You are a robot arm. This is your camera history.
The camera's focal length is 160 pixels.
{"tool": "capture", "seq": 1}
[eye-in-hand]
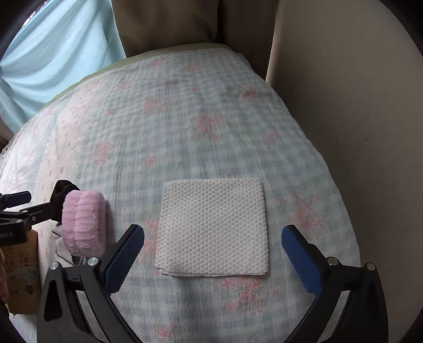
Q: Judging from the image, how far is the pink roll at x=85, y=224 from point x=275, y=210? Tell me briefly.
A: approx 7.8 inches
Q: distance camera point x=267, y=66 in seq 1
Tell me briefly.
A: It's 19.2 inches away.
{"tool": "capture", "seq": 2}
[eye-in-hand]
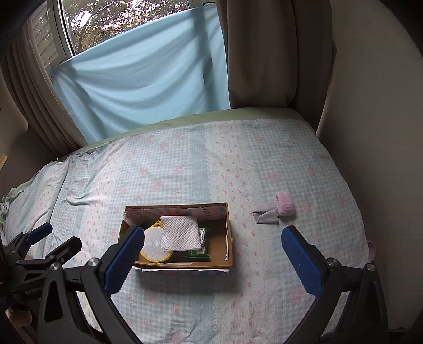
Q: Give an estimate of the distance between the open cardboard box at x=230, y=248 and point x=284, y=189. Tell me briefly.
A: I get 11.6 inches.
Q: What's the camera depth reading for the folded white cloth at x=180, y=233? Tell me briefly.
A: Maybe 16.6 inches.
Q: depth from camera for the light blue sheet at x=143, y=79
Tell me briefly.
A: Roughly 32.5 inches.
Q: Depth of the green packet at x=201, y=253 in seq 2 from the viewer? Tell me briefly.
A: Its depth is about 16.2 inches.
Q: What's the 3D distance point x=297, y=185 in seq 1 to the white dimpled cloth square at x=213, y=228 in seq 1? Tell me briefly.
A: Around 4.0 inches, point to point.
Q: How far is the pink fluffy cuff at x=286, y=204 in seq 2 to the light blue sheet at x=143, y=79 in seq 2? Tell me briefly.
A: Close to 41.3 inches.
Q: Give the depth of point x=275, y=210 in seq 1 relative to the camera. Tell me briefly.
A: About 6.1 inches from the camera.
